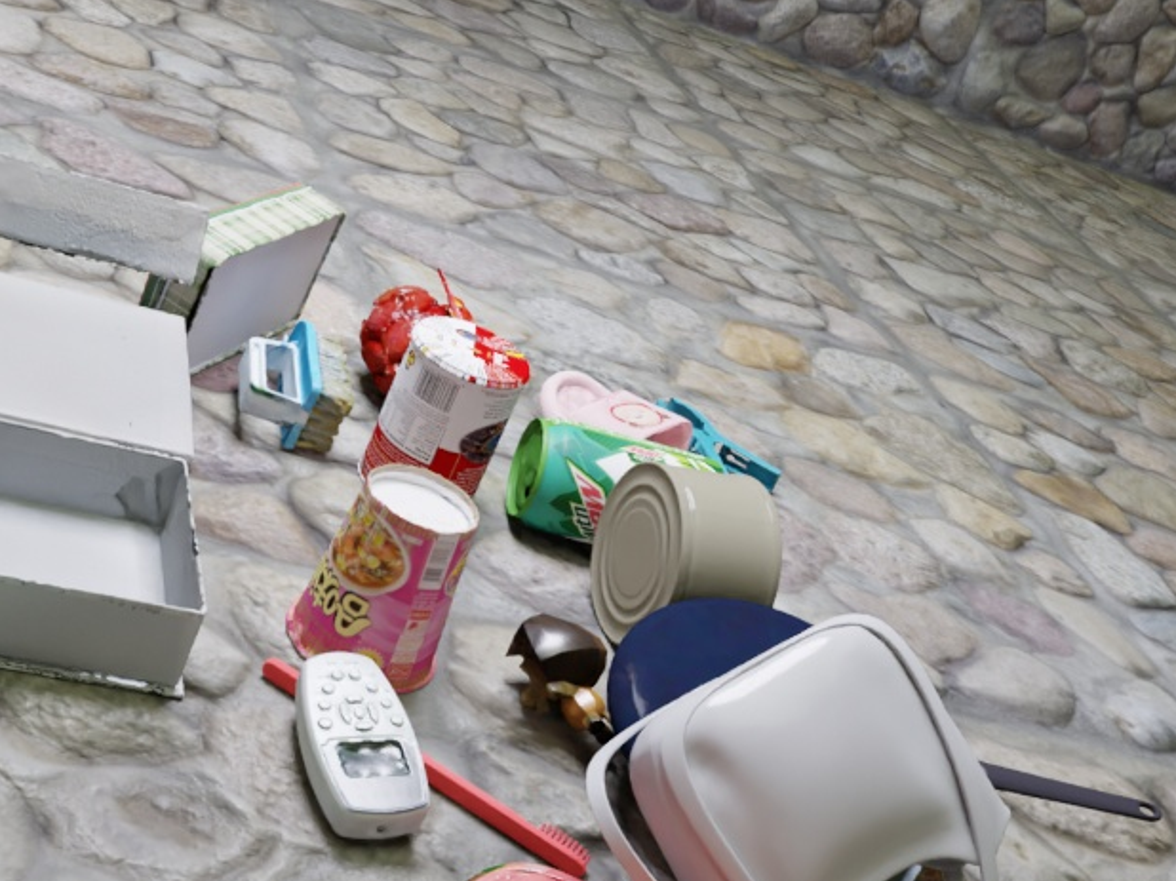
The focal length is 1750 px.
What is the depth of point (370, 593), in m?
0.98
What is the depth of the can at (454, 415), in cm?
122.2
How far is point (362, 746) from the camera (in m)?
0.92
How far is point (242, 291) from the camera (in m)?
1.27
